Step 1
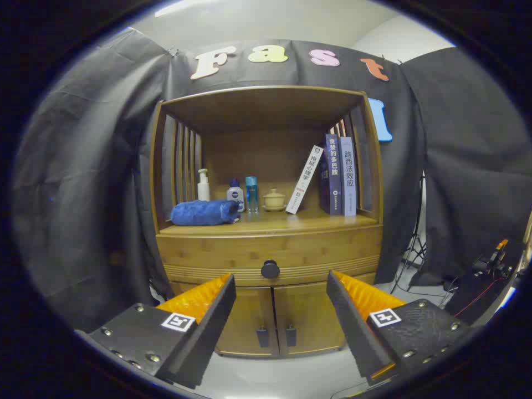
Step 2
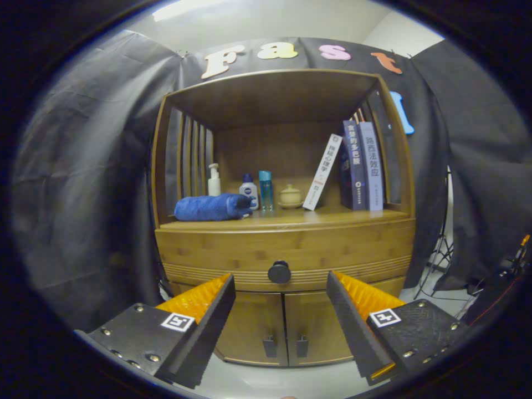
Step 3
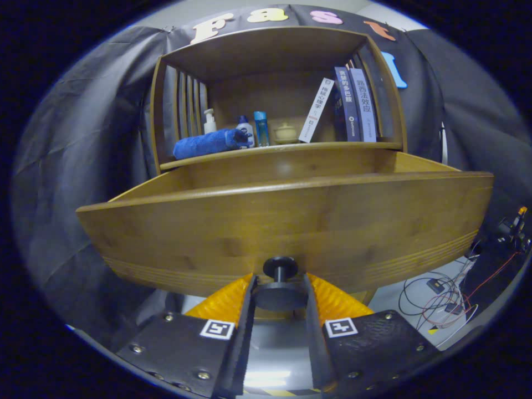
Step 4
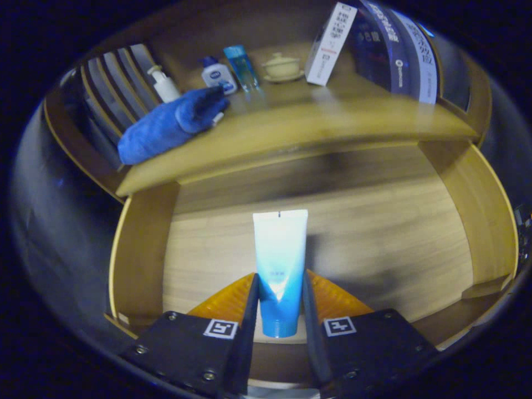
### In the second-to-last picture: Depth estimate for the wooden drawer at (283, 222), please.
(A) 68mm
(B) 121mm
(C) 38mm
(B)

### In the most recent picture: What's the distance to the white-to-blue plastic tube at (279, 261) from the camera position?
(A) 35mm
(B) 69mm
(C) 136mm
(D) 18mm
(C)

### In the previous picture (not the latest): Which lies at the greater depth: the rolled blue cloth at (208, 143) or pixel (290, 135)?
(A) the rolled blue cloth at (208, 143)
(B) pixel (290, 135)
(B)

